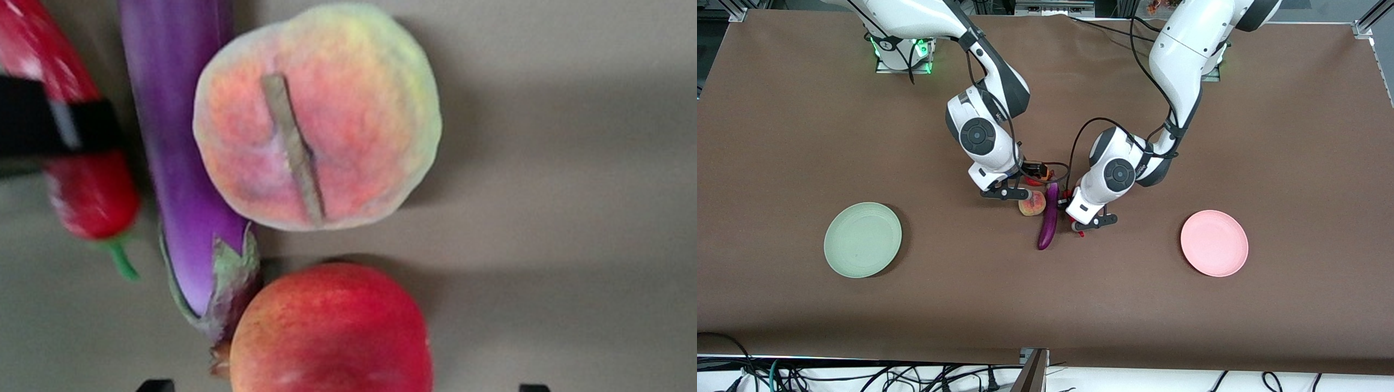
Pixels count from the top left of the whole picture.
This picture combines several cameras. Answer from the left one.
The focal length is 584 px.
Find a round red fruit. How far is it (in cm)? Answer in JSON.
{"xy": [332, 365], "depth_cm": 19.6}
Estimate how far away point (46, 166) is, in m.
0.212
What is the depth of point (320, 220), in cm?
18.3
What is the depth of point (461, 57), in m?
0.221
